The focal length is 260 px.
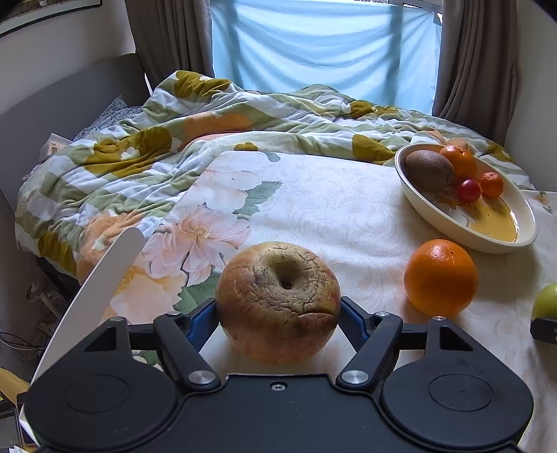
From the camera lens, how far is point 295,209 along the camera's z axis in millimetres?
253

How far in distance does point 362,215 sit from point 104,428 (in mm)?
249

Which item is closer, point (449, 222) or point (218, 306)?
point (218, 306)

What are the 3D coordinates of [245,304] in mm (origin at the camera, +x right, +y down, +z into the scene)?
(-14, 26, 111)

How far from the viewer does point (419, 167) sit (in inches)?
9.81

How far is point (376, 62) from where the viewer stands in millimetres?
1090

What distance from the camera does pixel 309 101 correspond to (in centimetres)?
91.0

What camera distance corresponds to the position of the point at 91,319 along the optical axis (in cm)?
15.5

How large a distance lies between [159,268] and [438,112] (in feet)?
5.007

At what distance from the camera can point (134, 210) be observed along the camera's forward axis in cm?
58.5

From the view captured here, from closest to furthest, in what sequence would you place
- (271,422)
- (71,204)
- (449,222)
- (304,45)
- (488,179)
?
(271,422)
(449,222)
(488,179)
(71,204)
(304,45)

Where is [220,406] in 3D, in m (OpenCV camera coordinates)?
(-0.014, 0.038, 0.051)

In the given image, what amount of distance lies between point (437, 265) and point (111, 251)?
236mm

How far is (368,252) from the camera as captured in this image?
0.211 metres

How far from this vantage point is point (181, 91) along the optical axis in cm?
86.2

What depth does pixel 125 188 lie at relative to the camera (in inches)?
25.29

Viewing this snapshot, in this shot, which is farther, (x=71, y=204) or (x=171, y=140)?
(x=171, y=140)

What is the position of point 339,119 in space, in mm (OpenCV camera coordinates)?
(240, -487, 925)

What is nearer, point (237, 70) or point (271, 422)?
point (271, 422)

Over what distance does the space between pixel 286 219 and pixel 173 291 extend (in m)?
0.121

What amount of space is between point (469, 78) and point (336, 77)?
0.746m

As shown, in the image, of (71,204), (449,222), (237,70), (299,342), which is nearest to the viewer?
(299,342)

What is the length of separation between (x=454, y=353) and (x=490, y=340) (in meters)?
0.141
